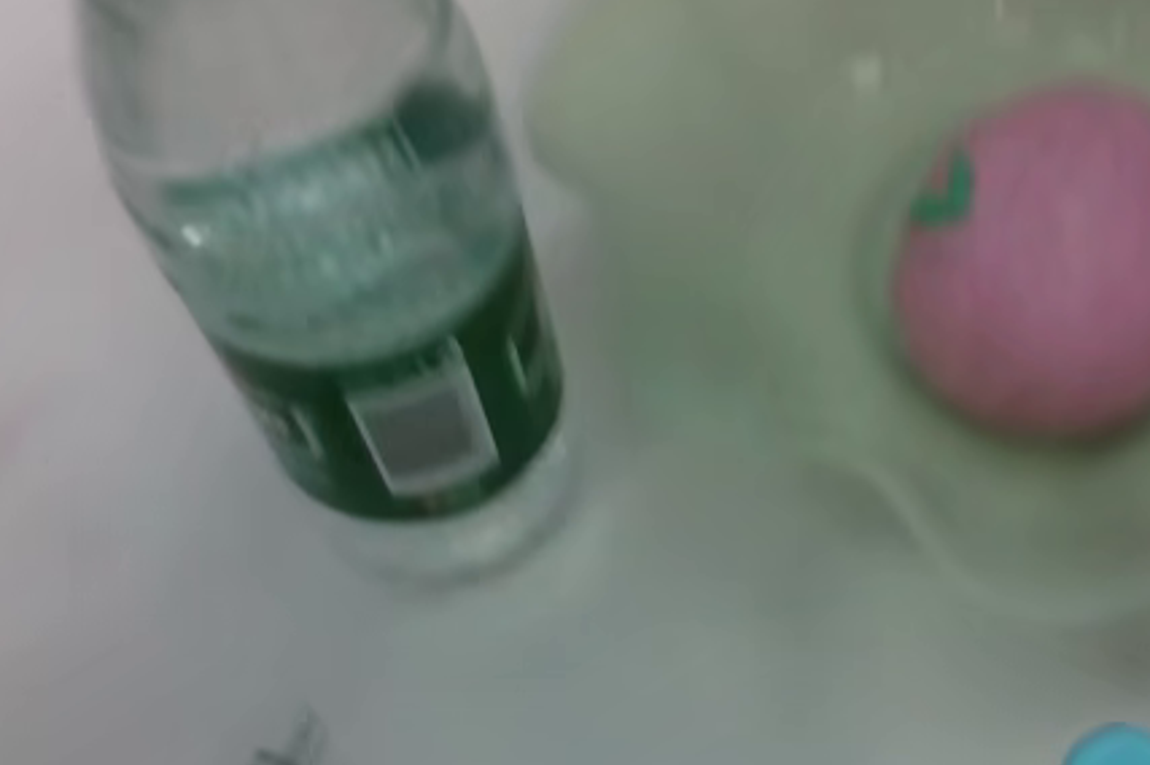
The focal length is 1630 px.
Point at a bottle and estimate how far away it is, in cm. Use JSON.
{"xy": [364, 270], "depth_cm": 25.0}
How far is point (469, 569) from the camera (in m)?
0.33
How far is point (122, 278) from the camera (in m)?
0.37
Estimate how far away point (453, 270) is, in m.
0.26
